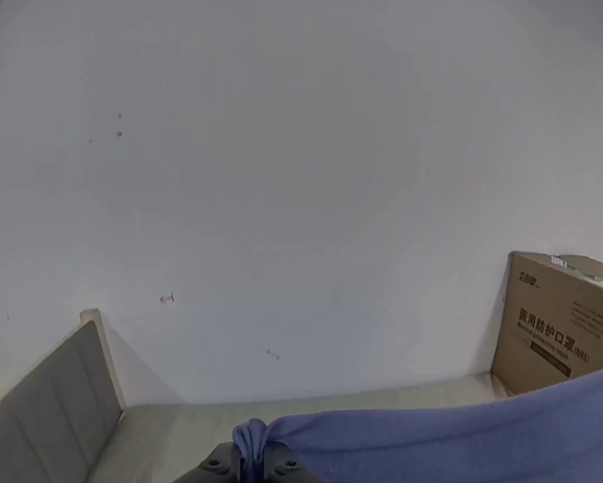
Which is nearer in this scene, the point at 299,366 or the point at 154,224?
the point at 154,224

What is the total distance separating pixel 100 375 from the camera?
818mm

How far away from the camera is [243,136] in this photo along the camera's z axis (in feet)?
2.974

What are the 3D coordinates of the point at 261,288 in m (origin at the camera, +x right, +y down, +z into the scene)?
(-0.124, 0.145, 0.975)

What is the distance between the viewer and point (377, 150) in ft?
3.158

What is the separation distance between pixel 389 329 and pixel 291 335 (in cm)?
34.3

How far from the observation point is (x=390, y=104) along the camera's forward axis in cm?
94.6

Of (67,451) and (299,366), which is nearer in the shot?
(67,451)

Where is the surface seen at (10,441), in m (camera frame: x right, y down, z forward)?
(-0.594, 0.383, 0.364)

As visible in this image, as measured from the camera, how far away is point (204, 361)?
3.227ft

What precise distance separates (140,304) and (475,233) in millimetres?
1175

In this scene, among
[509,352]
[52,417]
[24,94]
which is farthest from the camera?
[509,352]

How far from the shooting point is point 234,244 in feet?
3.104

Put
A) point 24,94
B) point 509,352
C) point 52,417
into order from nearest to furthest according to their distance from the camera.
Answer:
point 52,417, point 24,94, point 509,352

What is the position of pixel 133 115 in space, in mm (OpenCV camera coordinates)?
(-489, -414, 851)

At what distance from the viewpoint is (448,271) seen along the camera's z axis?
1052mm

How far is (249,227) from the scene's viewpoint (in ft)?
3.102

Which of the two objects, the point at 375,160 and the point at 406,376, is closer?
the point at 375,160

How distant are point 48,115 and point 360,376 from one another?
1434 millimetres

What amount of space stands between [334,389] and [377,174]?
74.6 centimetres

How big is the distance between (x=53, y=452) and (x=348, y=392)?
0.969 m

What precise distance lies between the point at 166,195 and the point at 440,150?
2.878 ft

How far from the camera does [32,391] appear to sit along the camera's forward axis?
49.1 cm
